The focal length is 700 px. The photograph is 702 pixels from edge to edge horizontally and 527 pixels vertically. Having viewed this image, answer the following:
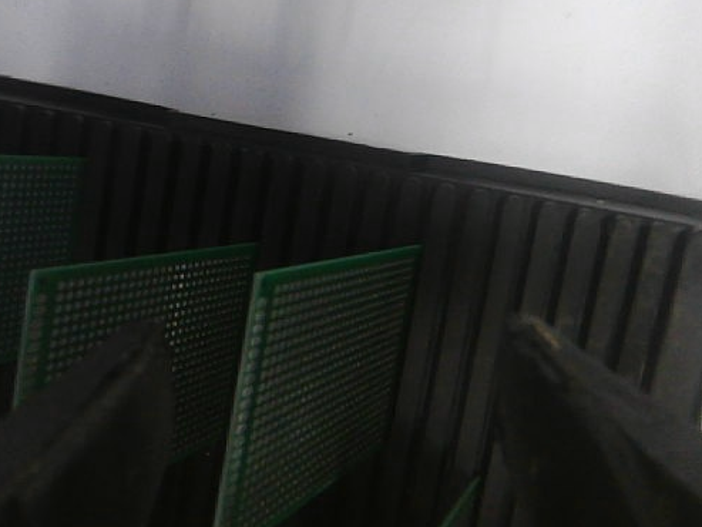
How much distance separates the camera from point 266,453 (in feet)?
0.479

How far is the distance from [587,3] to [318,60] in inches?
3.37

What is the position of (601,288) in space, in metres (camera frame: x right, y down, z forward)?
(0.065, 0.006, 0.187)

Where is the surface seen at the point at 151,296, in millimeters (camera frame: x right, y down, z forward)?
(-46, 8, 161)

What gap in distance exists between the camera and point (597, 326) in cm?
18.9

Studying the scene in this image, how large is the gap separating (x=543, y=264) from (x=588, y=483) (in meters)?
0.109

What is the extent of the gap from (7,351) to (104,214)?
0.048 metres

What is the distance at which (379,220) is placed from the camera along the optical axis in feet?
0.633

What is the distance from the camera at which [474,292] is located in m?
0.191

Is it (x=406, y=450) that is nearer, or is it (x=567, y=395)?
(x=567, y=395)

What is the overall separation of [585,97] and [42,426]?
189 mm

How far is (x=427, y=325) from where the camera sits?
19.2 centimetres

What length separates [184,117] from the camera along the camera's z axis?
228mm

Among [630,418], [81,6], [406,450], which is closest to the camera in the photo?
[630,418]

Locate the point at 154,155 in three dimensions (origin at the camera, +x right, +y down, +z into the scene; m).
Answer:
(-0.057, -0.031, 0.201)

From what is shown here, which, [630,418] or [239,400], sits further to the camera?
[239,400]

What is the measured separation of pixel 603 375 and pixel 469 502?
0.112 meters

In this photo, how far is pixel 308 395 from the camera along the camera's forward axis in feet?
0.515

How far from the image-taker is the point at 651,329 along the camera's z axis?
188 millimetres

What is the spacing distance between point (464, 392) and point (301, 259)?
2.26 inches

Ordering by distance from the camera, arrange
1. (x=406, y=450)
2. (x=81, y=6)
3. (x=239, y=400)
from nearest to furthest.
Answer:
(x=239, y=400), (x=406, y=450), (x=81, y=6)

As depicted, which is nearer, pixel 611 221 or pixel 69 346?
pixel 69 346

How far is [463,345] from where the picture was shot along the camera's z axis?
192 millimetres
